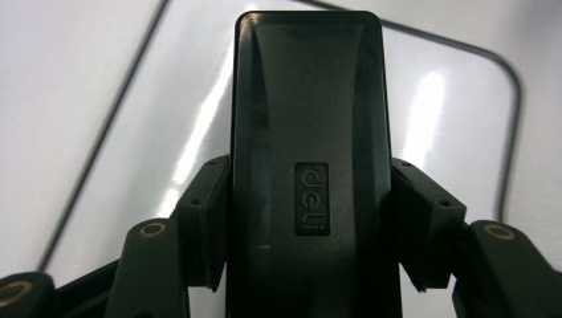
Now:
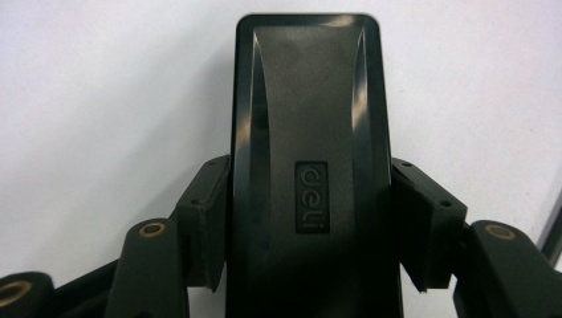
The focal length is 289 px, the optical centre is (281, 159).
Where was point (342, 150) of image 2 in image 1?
moved
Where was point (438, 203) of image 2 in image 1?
on the gripper
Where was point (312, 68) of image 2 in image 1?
moved
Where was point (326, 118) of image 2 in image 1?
moved
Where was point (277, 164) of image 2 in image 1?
moved
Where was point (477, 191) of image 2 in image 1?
[87, 50]
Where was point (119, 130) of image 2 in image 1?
out of view
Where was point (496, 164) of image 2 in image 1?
[104, 22]
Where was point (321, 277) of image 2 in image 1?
moved
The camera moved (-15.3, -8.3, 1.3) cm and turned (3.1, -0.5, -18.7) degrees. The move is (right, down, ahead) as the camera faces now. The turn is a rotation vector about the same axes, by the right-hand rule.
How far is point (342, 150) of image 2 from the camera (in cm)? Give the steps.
Match in image 1: it moved, so can't triangulate
Estimated depth ~ 8.0 cm
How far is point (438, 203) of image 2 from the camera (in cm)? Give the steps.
Match in image 1: it moves with the camera, so can't triangulate
Estimated depth ~ 6.4 cm
